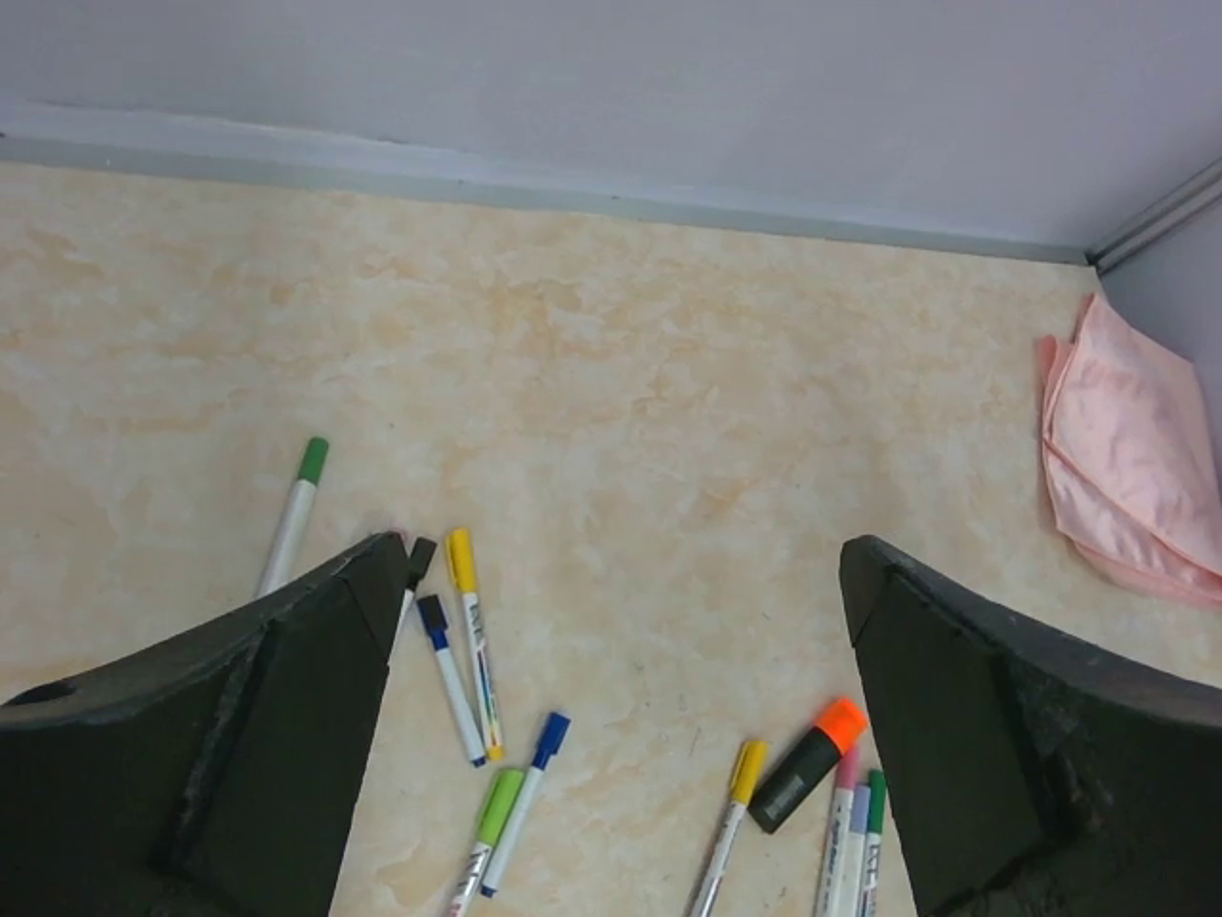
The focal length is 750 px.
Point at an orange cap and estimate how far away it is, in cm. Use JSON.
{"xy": [842, 721], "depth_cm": 50.9}
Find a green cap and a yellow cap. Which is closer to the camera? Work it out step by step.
Green cap: pixel (503, 793), depth ≈ 42.7 cm
Yellow cap: pixel (753, 755), depth ≈ 48.6 cm
Comparison: 42.7 < 48.6
Closer: green cap
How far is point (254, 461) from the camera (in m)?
0.457
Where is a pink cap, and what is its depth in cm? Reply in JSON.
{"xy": [846, 774], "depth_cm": 50.4}
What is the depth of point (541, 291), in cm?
57.5
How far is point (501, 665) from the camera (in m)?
0.463
